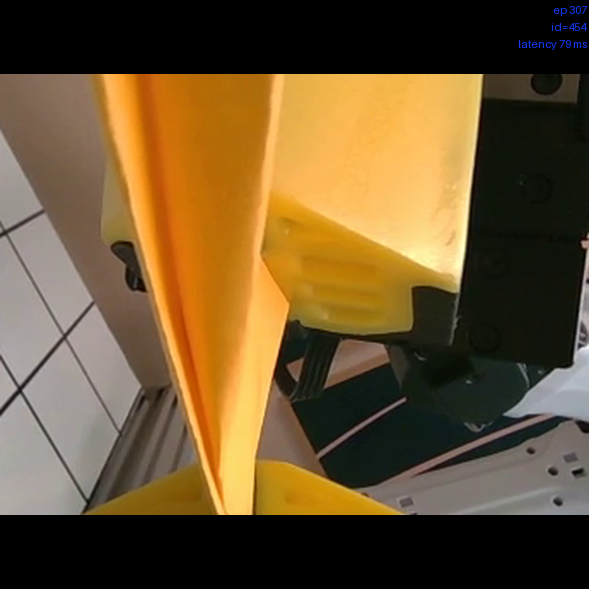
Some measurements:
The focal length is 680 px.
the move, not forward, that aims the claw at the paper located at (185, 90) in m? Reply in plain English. You'd go 0.005 meters left and 0.059 meters up.
